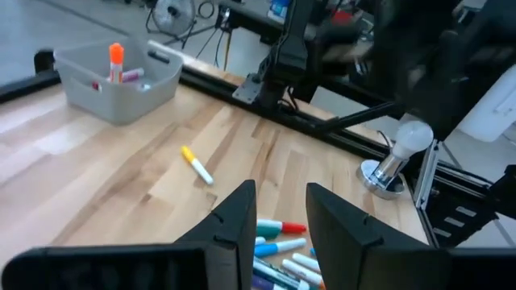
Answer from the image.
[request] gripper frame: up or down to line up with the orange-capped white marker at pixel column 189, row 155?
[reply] down
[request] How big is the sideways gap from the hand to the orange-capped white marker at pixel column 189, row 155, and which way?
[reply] 12.7 cm left
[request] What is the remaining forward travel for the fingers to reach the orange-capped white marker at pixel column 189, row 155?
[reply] 29.8 cm
